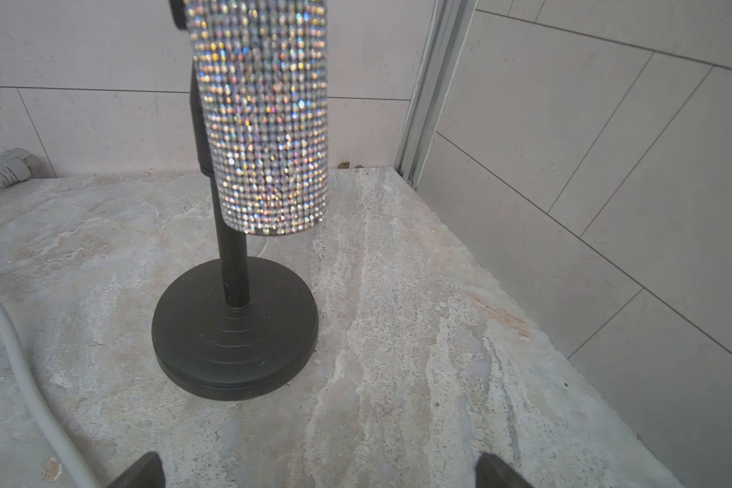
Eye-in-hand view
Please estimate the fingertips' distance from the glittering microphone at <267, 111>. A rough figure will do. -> approx. 10 centimeters
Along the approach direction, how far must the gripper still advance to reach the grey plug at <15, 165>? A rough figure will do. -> approx. 28 centimeters
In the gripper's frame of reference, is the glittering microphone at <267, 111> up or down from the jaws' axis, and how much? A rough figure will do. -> up: 9 centimeters
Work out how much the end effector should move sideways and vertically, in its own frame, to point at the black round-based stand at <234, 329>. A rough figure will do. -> left: 6 centimeters / down: 3 centimeters
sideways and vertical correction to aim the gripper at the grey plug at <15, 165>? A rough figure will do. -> left: 32 centimeters / up: 4 centimeters
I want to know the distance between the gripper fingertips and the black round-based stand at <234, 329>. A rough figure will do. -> approx. 12 centimeters
